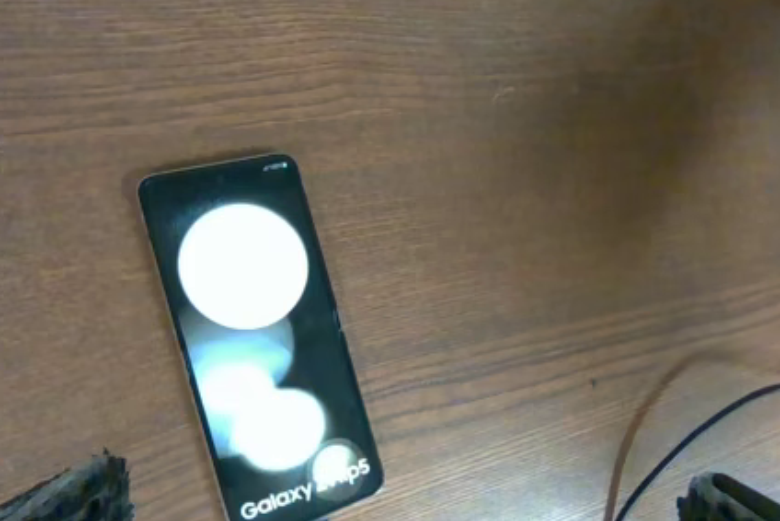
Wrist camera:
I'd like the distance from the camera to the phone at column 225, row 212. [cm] Around 26.9 centimetres.
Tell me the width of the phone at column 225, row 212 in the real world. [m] Around 0.069 metres.
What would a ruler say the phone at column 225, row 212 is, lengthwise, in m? Around 0.166 metres.
